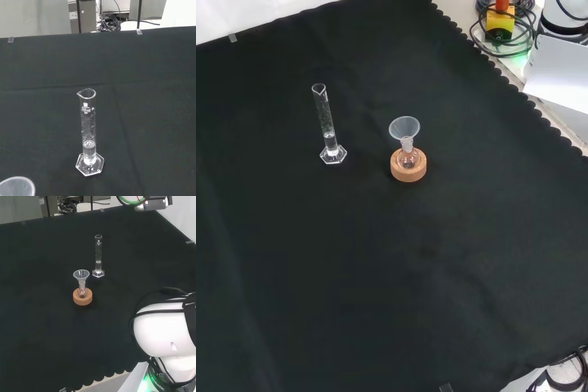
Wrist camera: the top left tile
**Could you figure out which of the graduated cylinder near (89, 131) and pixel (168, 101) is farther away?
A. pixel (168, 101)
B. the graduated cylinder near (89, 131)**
A. pixel (168, 101)

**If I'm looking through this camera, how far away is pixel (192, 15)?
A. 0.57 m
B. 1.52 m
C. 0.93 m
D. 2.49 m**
B. 1.52 m

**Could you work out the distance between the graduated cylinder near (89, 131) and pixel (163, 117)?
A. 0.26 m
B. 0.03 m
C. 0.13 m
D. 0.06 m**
A. 0.26 m

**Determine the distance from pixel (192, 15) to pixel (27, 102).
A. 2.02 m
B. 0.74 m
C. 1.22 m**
C. 1.22 m

